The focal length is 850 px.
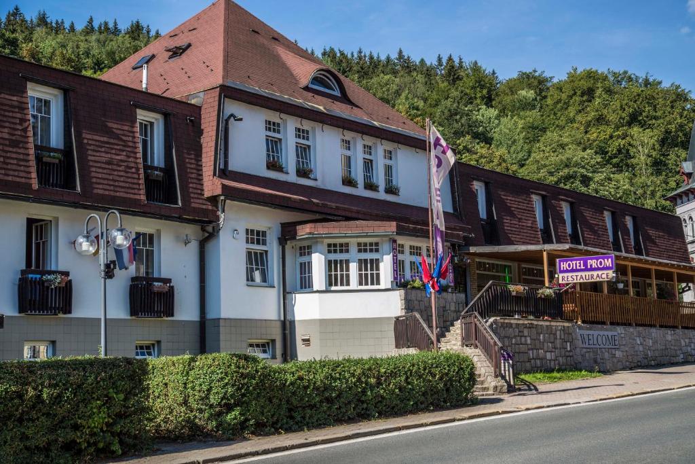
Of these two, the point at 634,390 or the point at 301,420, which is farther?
the point at 634,390

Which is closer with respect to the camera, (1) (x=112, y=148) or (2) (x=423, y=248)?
(1) (x=112, y=148)

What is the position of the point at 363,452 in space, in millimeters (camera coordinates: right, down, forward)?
(242, 3334, 12852)

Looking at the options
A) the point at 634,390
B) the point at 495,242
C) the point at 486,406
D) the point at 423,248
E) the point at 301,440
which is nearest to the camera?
the point at 301,440

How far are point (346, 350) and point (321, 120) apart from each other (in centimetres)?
705

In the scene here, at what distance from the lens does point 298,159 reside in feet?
84.2

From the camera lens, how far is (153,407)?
14570 millimetres

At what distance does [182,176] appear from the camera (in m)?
22.3

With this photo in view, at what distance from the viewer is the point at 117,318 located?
67.6 feet

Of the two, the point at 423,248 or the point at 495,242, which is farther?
the point at 495,242

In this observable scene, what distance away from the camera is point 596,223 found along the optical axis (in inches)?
1484

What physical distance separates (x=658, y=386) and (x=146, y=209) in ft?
47.2

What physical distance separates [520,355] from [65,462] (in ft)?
53.3

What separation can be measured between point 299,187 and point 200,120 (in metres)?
3.65

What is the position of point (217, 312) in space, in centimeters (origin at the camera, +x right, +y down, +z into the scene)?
(-347, 216, 2262)

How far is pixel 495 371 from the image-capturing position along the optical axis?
2164 centimetres

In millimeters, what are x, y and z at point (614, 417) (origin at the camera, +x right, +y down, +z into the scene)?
(4997, 3467, 15859)

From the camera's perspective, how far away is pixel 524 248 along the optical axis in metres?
28.8

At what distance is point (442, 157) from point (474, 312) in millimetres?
4773

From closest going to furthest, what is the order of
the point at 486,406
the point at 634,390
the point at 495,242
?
the point at 486,406
the point at 634,390
the point at 495,242

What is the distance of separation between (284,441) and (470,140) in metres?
58.4

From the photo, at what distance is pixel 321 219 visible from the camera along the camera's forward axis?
83.9ft

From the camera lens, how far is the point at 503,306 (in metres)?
26.2
